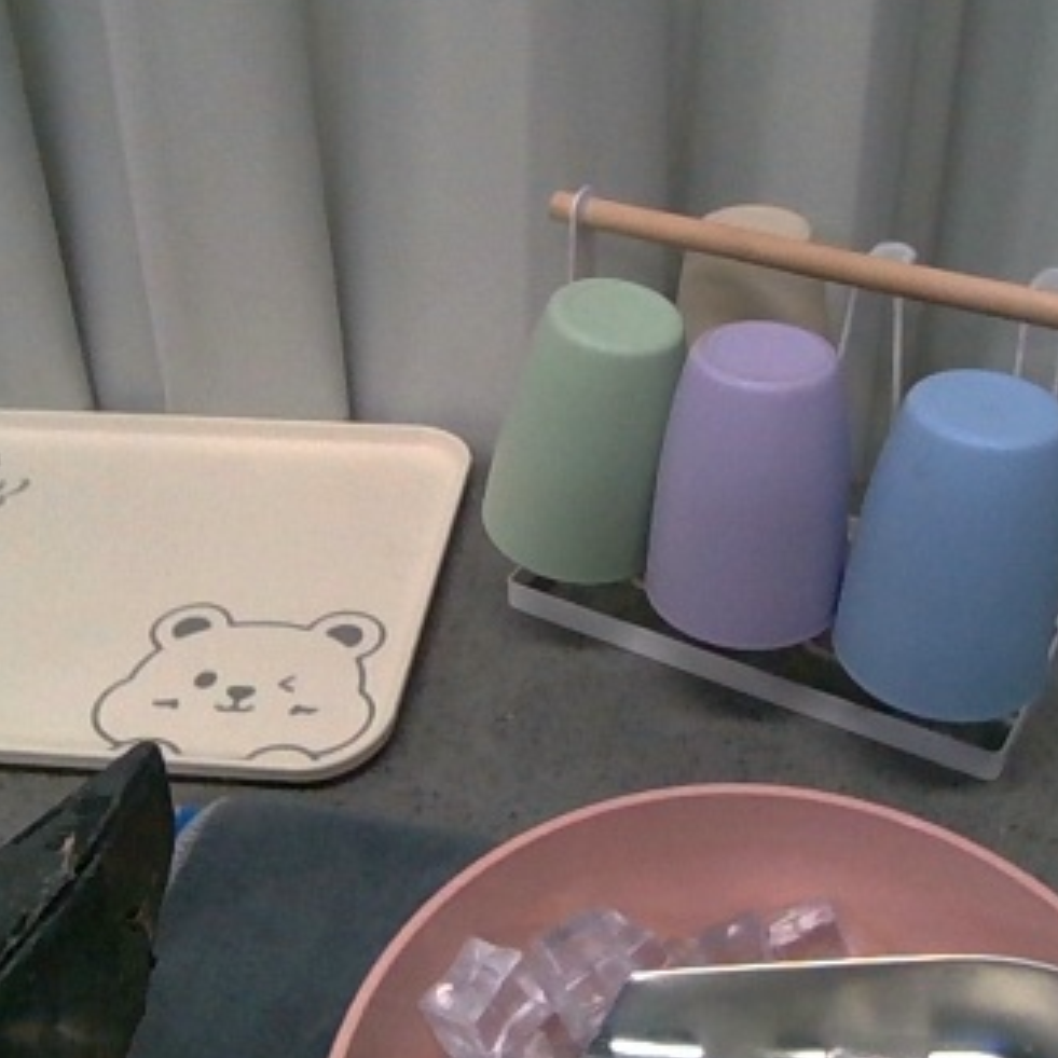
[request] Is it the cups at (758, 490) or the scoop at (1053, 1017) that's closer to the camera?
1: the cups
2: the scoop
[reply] 2
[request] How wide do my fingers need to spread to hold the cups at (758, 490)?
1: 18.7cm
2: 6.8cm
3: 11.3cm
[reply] 2
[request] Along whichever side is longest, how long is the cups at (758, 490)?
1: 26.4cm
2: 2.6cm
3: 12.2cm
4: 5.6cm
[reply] 3
